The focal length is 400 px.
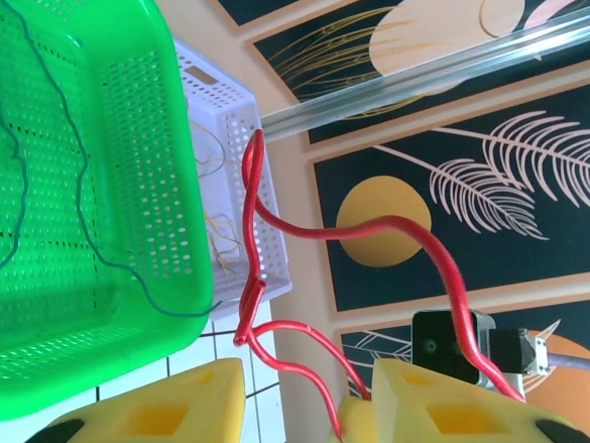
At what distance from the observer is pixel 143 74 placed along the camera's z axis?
1.434 feet

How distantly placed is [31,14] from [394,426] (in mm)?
480

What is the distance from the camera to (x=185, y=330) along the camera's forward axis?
0.36 metres

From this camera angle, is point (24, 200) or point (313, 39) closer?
point (24, 200)

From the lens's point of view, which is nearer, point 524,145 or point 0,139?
point 0,139

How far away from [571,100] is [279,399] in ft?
2.37

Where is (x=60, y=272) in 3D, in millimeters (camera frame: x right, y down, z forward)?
(-212, 47, 361)

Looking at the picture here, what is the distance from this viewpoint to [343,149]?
0.82 m

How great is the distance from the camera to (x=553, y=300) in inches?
24.67

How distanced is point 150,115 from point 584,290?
675mm

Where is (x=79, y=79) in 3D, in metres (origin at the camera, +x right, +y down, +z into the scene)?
(-0.230, -0.152, 0.431)

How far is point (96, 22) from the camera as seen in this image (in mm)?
423

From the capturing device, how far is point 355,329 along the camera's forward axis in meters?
0.74

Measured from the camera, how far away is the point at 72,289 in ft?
1.21

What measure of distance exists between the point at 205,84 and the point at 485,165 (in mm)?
498

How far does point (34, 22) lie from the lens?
0.39 m

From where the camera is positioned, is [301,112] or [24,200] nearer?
[24,200]
